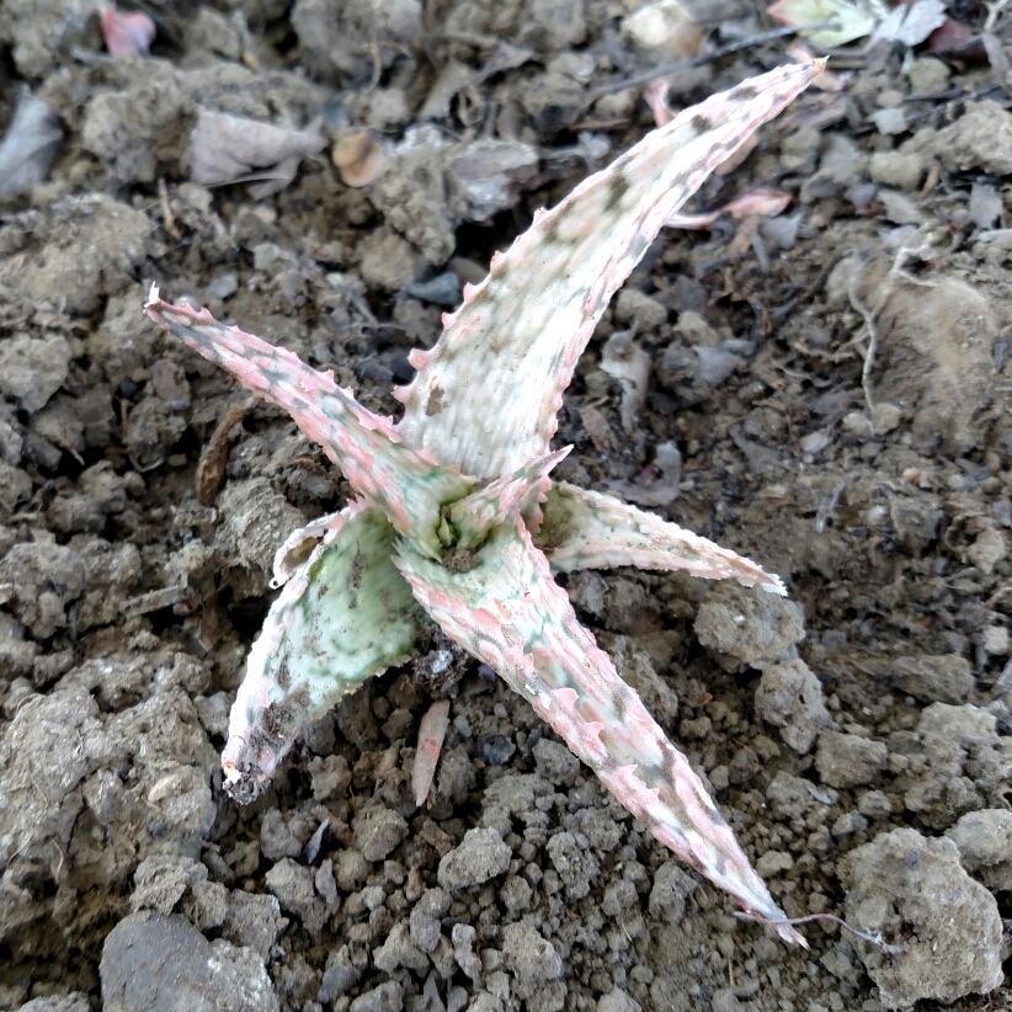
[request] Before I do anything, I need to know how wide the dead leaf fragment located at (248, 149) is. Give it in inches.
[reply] 0.6 inches
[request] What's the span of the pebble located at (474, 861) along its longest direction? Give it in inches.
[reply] 0.4 inches
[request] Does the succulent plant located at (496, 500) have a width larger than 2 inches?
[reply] yes
